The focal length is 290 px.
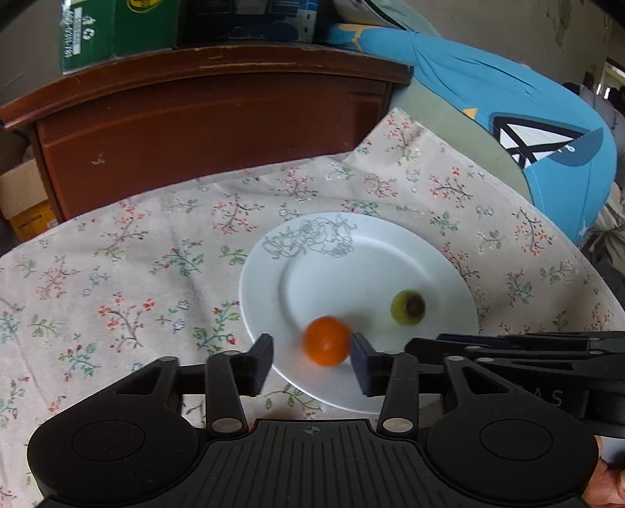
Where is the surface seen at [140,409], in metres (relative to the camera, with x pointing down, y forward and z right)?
(0.036, 0.060, -0.045)

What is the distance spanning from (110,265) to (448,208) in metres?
0.389

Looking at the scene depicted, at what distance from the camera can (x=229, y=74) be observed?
0.235m

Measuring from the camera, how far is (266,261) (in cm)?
24.1

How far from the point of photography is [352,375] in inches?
7.36

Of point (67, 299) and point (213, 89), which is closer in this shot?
point (67, 299)

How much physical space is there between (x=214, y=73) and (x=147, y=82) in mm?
65

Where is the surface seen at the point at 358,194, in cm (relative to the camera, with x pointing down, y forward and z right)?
(-9.6, 35.7, 5.7)

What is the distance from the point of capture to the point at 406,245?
0.289 m

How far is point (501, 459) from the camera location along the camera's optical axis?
41 mm

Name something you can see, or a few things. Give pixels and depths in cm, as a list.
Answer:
- floral tablecloth (116,281): 21.5 cm
- dark wooden cabinet (203,125): 26.7 cm
- green fruit (407,307): 20.9 cm
- white plate (363,250): 28.2 cm
- small orange fruit (327,341): 18.3 cm
- blue cushion (508,102): 23.1 cm

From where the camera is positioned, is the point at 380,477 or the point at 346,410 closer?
the point at 380,477

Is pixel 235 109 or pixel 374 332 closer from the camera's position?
pixel 374 332

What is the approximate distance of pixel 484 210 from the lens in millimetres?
301

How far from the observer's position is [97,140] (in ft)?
0.682

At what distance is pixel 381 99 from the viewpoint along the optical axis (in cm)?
35.6

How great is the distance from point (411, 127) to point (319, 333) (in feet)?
0.969

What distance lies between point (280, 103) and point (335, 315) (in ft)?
0.795
